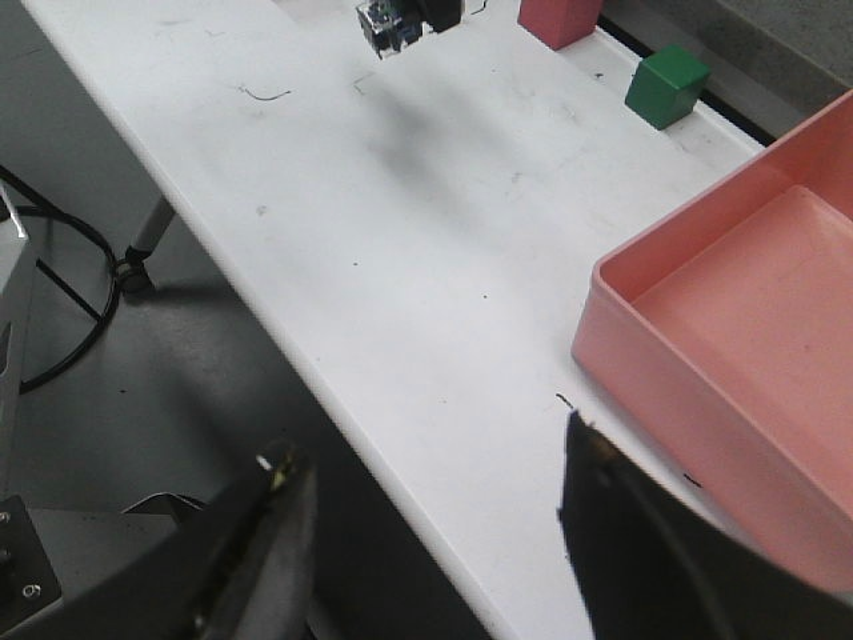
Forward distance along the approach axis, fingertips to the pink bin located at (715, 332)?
36.3 centimeters.
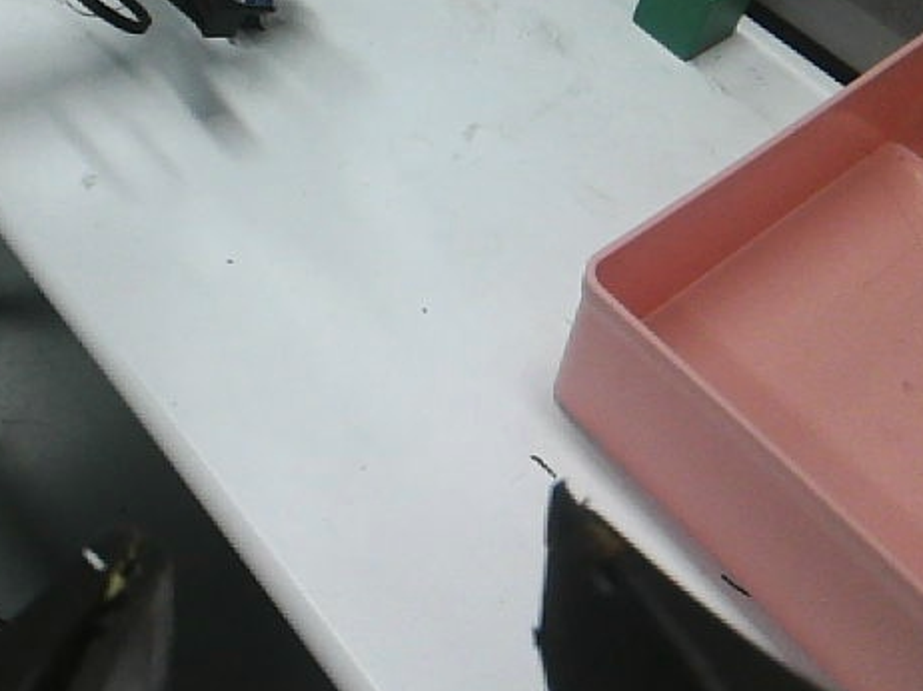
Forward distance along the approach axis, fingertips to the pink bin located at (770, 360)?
36.6 centimeters.
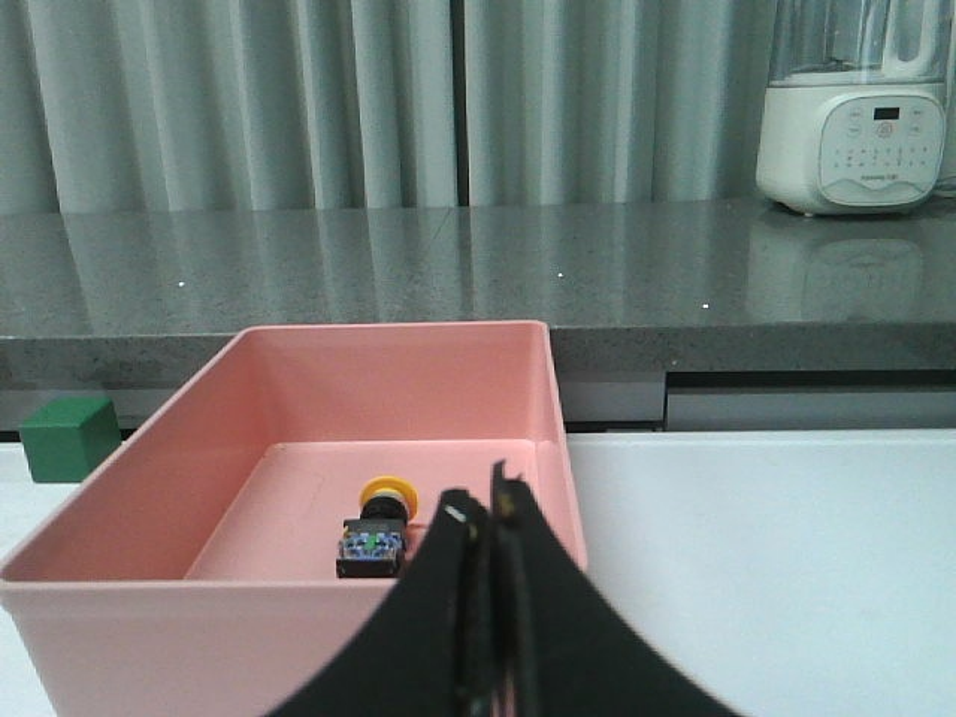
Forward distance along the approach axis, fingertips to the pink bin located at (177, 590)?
13.5 centimeters.
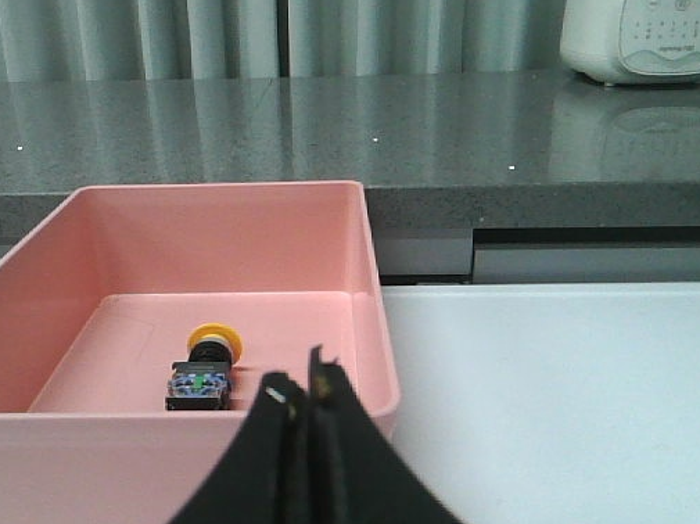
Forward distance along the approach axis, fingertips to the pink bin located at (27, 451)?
14.1 centimeters.
